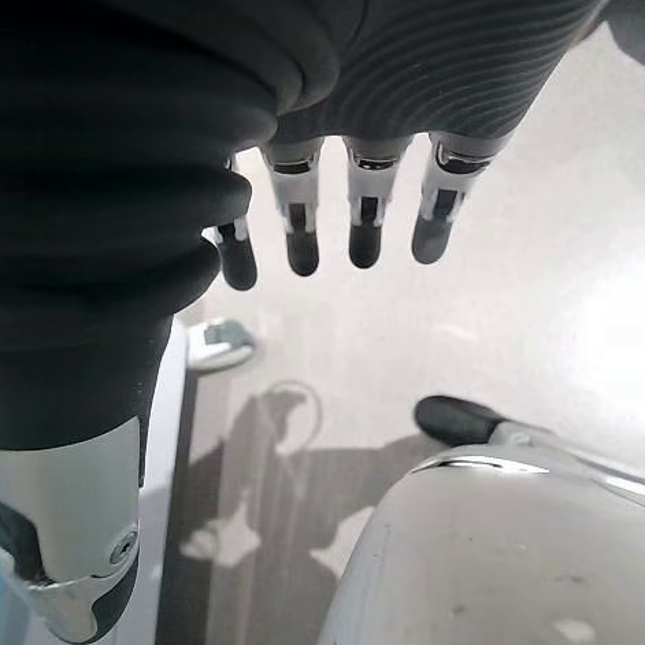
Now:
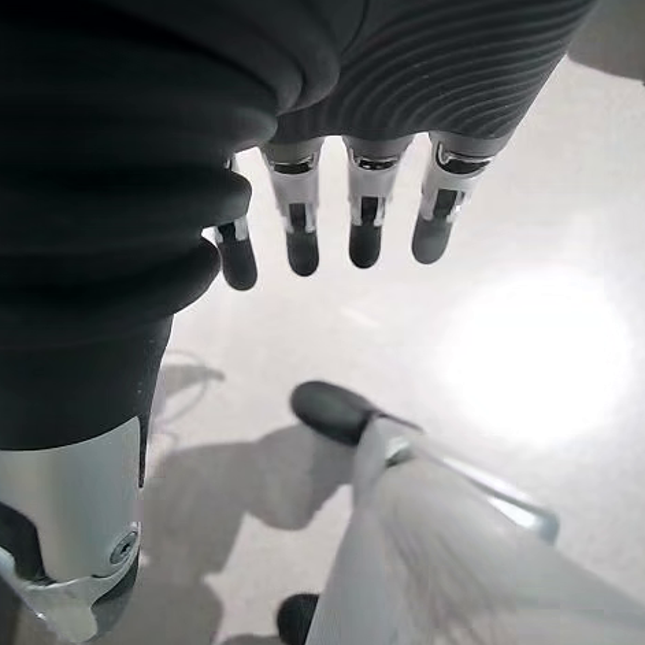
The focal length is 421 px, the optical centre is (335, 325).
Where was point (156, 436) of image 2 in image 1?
[295, 456]
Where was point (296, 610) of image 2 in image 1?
hidden
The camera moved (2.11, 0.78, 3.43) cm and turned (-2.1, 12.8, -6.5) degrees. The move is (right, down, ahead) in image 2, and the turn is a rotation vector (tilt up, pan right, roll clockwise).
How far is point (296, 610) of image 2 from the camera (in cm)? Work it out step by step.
Match in image 1: hidden, so can't triangulate
Depth by eye ≈ 54.3 cm
